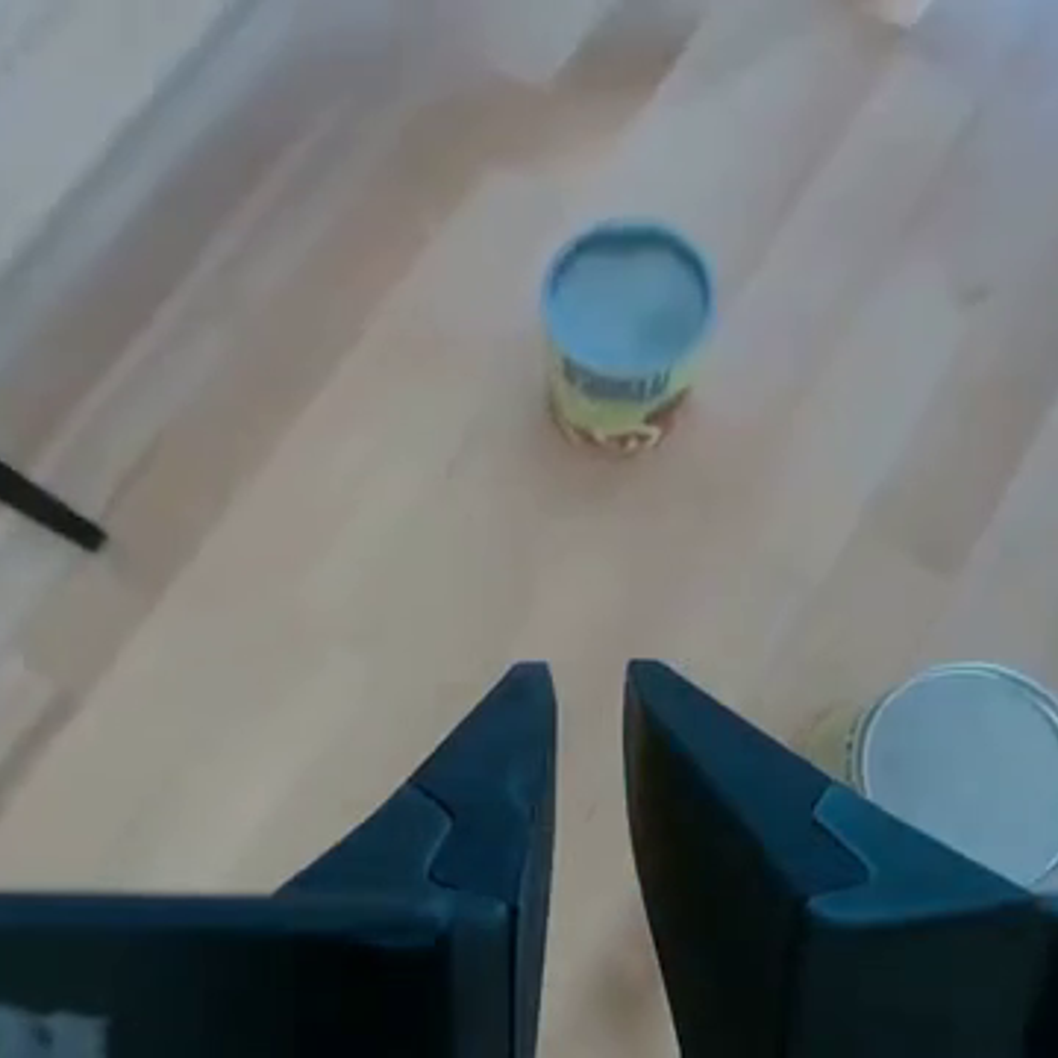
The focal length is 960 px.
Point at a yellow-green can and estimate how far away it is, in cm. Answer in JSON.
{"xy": [630, 277], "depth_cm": 35.8}
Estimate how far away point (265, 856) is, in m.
0.385
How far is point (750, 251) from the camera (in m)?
0.447
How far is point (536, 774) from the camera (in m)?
0.077
